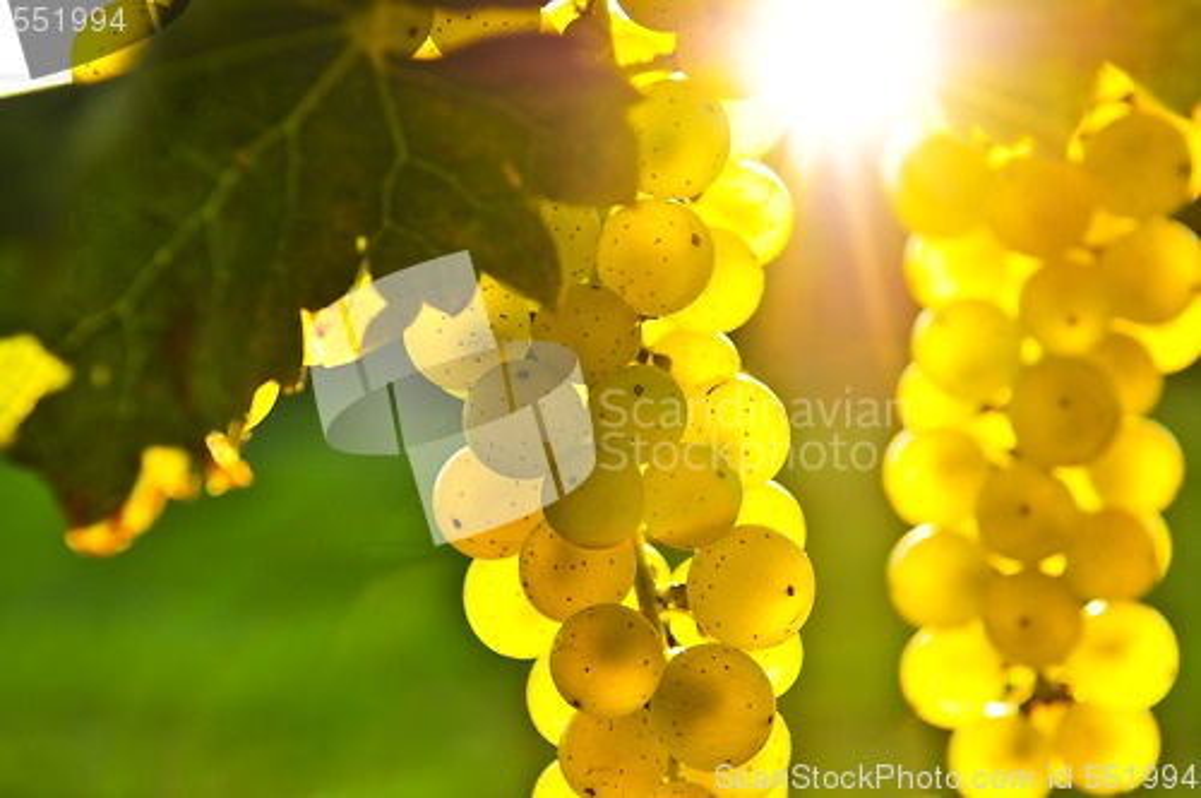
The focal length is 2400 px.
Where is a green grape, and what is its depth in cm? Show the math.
Location: (714, 707)
Edge pixels: (709, 645), (716, 765)
Apparent size = sqrt((716 - 709)^2 + (765 - 645)^2) = 120 px
True size ≈ 1.5 cm
Distance = focal length * true size / apparent size = 2400 * 1.5 / 120 = 30.0 cm
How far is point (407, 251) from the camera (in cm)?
27.6
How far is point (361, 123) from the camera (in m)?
0.278
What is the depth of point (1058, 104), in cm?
28.8
